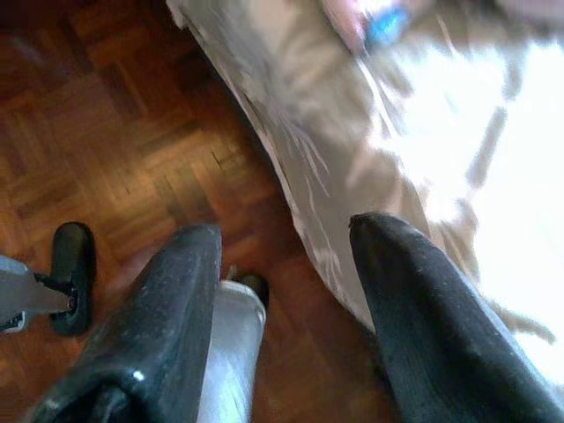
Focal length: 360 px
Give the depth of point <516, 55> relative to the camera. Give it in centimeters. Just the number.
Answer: 24.3
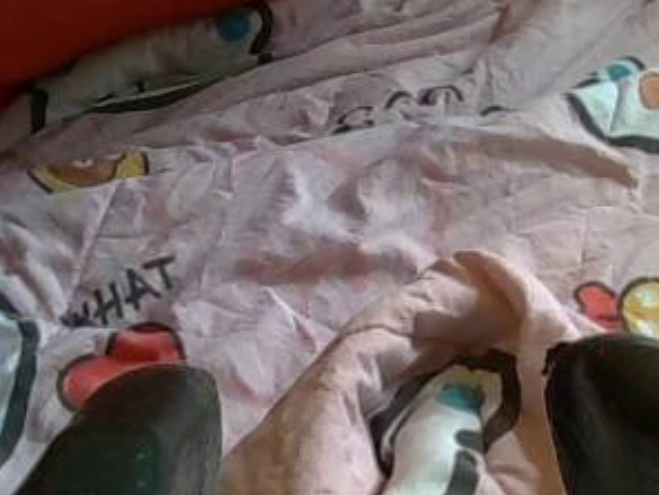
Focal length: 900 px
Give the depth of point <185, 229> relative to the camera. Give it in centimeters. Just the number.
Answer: 50.9
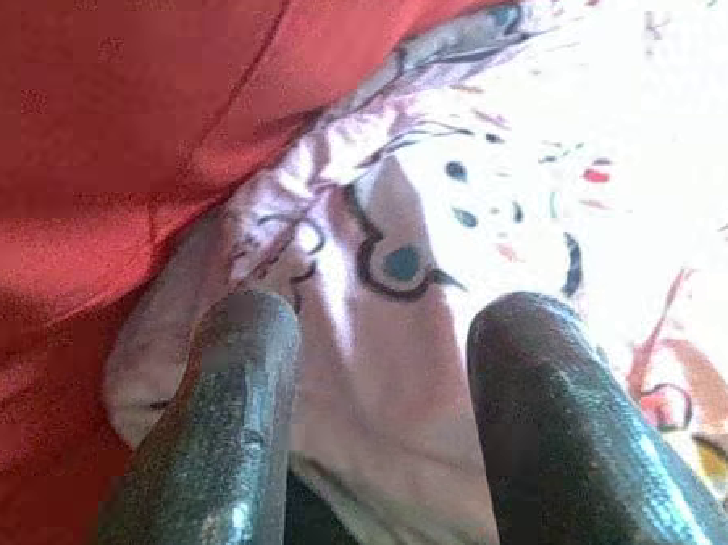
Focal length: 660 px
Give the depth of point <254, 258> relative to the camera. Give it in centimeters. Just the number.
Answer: 45.0
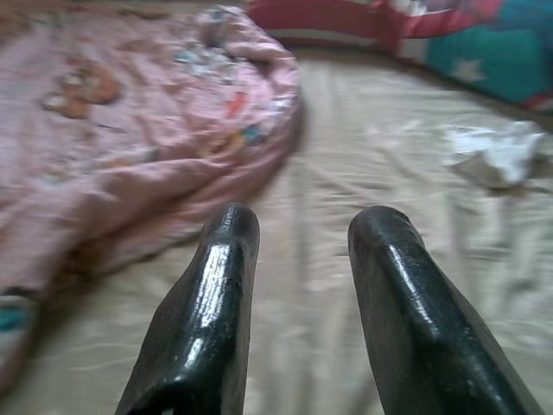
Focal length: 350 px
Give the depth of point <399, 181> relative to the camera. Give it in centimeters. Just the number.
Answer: 57.6
